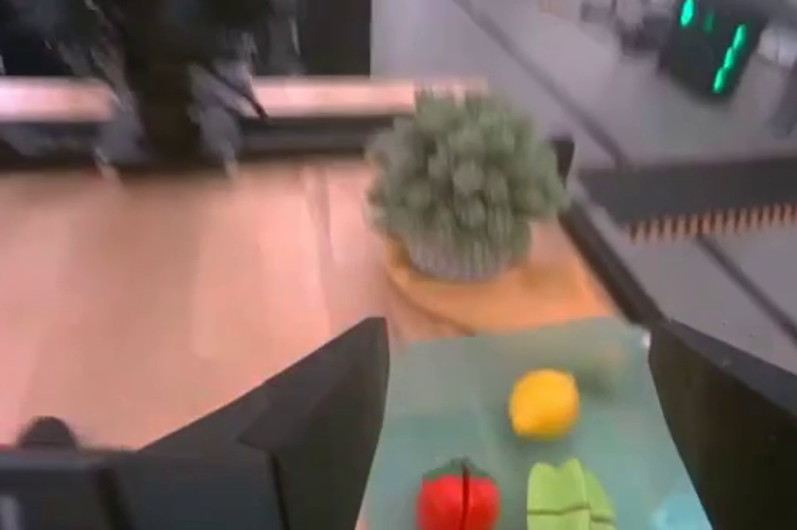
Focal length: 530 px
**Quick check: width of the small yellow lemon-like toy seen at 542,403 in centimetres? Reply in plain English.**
It measures about 4 cm.

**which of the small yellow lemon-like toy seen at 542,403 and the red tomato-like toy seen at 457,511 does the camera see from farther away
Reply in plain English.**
It would be the small yellow lemon-like toy.

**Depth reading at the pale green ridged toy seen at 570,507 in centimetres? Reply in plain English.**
Roughly 28 cm from the viewpoint.

